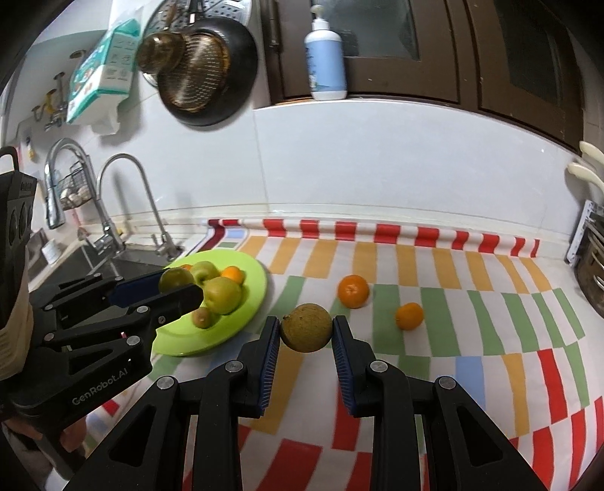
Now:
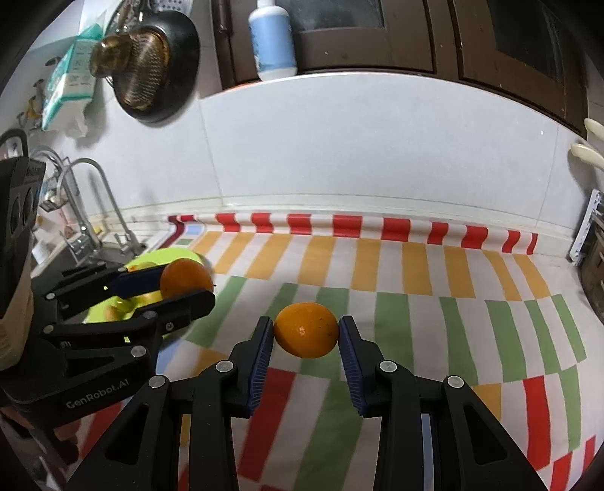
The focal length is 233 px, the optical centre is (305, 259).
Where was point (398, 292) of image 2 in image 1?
[436, 287]
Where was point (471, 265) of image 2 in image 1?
[487, 266]
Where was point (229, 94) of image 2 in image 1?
[284, 108]
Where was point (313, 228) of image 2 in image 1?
[356, 235]
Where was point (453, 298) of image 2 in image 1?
[477, 291]
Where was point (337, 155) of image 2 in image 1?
[381, 172]
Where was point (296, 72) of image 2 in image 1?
[346, 95]
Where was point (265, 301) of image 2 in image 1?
[328, 296]
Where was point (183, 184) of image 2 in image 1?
[227, 190]
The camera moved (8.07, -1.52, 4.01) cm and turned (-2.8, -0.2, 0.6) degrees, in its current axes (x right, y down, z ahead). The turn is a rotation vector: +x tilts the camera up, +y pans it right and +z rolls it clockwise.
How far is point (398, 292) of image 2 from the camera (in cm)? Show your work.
Match in image 1: (436, 287)
Lens distortion: too large to triangulate
Depth by eye: about 26.2 cm
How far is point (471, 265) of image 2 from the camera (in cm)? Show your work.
Match in image 1: (487, 266)
Lens distortion: too large to triangulate
Depth by eye: about 27.8 cm
